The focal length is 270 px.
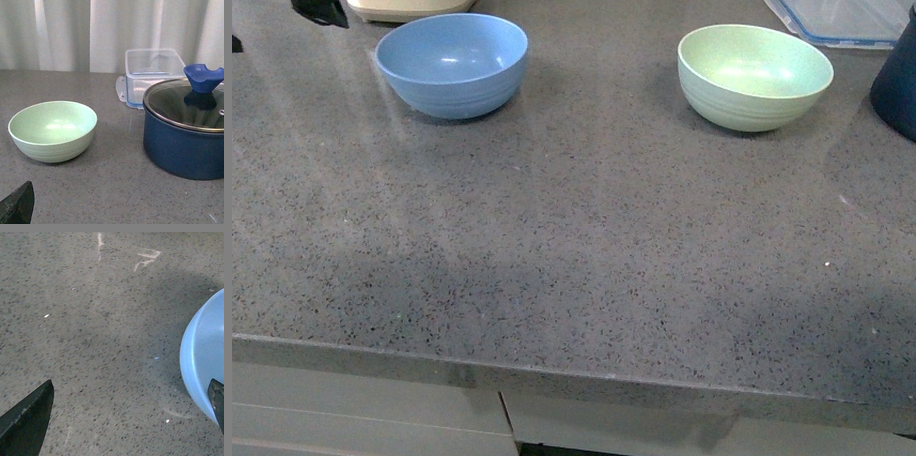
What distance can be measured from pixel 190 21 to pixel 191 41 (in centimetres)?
5.5

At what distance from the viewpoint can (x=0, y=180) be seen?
37.9cm

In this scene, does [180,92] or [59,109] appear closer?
[180,92]

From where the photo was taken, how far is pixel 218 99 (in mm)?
396

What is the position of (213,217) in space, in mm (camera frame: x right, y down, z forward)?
(124, 130, 315)

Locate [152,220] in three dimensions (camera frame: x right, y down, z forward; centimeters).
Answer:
(4.9, 13.1, 31.2)

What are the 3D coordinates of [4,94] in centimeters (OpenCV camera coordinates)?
(-26.2, -4.2, 65.4)

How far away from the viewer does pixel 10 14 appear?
0.750 meters

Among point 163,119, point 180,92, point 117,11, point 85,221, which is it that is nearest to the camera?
point 85,221

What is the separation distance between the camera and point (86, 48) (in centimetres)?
78.1

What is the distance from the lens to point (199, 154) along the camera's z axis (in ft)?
1.146

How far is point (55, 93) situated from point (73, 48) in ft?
0.592

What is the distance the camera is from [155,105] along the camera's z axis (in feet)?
1.263

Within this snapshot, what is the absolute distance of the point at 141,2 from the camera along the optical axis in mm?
709

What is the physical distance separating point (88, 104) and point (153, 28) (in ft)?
0.966

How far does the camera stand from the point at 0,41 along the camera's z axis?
772 mm

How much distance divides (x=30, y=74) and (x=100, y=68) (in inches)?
7.91

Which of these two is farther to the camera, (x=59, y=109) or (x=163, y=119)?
(x=59, y=109)

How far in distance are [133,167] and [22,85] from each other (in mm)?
430

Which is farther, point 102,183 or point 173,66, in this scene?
point 173,66

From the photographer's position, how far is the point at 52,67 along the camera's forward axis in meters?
0.800

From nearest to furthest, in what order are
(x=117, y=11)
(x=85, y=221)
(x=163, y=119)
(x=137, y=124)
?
(x=85, y=221), (x=163, y=119), (x=137, y=124), (x=117, y=11)

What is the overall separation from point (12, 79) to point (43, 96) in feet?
0.527
